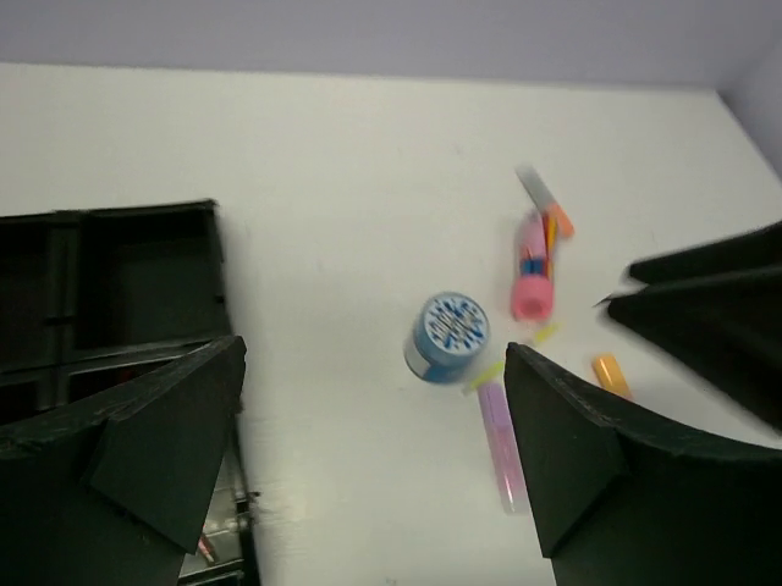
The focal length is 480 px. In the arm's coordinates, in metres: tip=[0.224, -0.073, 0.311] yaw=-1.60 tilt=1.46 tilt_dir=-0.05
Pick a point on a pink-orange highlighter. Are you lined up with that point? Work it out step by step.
Pink-orange highlighter: at (533, 289)
Spot straight below the gripper: (307, 510)
Offset right in the image: about 0.209 m
Offset up in the image: about 0.216 m
Image right, in the arm's axes = (cos(yaw), sin(yaw)) = (cos(-1.60), sin(-1.60)) = (-0.029, -1.000)
Image up, in the arm's axes = (-sin(yaw), cos(yaw)) = (1.000, -0.029)
Move = offset right * image right + offset up * image up = 0.209 * (-0.029, -1.000) + 0.216 * (1.000, -0.029) = (0.210, -0.215) m
Goal = tip + move = (0.224, -0.073) + (0.210, -0.215) = (0.434, -0.288) m
Length of the move = sqrt(0.210^2 + (-0.215)^2) = 0.301 m
Lined up (within 0.02 m)? 0.301 >= 0.02, so no
